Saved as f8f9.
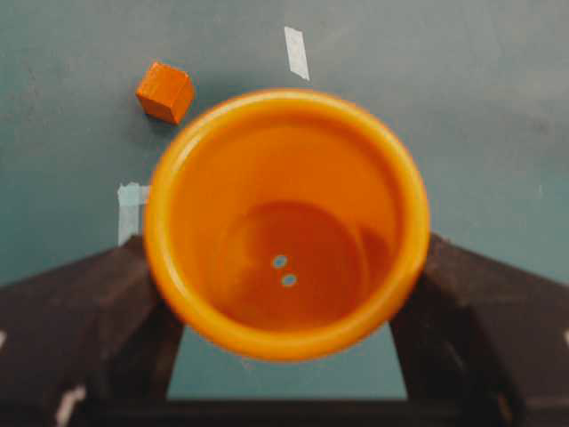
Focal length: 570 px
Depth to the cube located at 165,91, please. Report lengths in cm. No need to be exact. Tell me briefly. About 34 cm.
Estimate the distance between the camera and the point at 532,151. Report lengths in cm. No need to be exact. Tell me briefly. About 35 cm from the camera.
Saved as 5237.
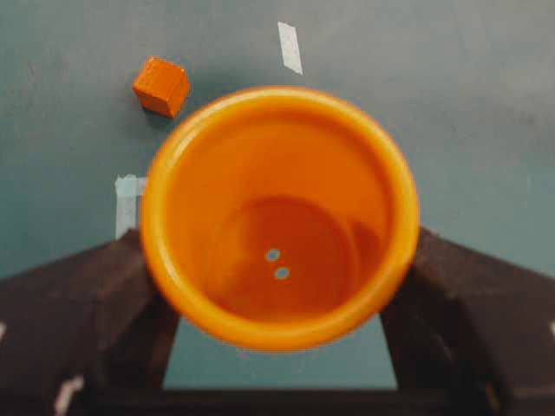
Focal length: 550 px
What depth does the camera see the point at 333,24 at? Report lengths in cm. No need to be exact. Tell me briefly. Its depth is about 38 cm.
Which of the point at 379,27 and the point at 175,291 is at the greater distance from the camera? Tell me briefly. It would be the point at 379,27.
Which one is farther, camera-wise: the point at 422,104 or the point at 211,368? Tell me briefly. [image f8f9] The point at 422,104 is more distant.
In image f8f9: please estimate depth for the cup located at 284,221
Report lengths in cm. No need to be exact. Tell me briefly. The camera is 16 cm from the cup located at 284,221.
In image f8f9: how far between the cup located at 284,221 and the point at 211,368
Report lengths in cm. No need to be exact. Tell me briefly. Roughly 18 cm in a straight line.
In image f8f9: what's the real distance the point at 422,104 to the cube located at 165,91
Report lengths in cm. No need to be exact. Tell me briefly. Approximately 16 cm.
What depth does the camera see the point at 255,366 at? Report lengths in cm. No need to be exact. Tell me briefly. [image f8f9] It's 32 cm away.
